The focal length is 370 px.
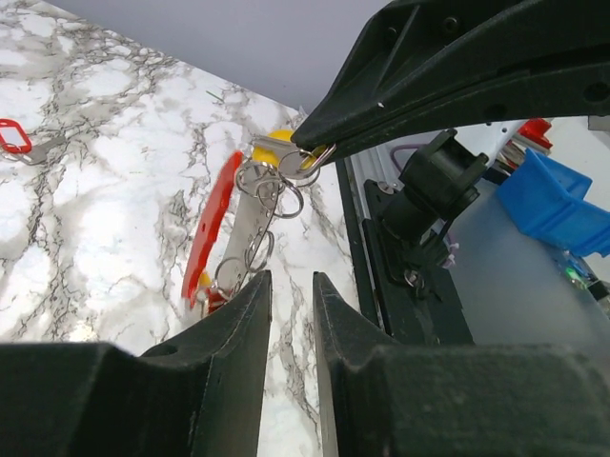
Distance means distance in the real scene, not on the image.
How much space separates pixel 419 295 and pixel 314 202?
17.8 centimetres

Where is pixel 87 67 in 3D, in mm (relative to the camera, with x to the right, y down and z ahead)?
(-277, -209, 464)

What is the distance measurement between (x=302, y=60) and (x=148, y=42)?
253mm

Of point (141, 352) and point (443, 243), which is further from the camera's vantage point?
point (443, 243)

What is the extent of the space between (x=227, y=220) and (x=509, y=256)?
1.671 ft

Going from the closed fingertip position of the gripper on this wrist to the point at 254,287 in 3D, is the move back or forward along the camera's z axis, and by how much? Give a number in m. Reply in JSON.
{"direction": "back", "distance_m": 0.025}

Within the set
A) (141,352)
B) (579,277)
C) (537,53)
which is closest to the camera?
(537,53)

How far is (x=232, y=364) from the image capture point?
0.251ft

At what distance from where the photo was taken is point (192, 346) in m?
0.08

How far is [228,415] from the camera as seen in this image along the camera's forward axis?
73 mm

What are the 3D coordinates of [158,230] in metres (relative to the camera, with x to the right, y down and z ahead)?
(-0.139, -0.002, 0.347)

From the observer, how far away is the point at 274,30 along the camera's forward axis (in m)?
0.60

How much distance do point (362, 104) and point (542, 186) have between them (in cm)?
70.2

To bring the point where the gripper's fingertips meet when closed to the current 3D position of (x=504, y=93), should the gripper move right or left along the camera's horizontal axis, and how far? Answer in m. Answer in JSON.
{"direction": "right", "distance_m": 0.082}

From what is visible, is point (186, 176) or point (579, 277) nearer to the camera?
point (186, 176)

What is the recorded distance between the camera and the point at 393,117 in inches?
5.86

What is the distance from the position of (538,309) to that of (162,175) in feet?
1.87

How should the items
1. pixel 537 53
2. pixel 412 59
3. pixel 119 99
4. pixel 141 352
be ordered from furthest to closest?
pixel 119 99, pixel 141 352, pixel 412 59, pixel 537 53

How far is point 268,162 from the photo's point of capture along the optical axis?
0.555 feet

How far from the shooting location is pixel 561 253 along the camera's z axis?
0.77m

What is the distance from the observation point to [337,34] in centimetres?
61.4

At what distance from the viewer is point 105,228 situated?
0.32 meters

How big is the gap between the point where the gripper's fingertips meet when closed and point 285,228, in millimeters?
286

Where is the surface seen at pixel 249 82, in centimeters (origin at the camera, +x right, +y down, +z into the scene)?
(-10.3, -26.7, 65.9)

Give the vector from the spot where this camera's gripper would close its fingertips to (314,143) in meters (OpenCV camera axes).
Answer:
(0.009, -0.056, 0.005)

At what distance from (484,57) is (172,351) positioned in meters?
0.14
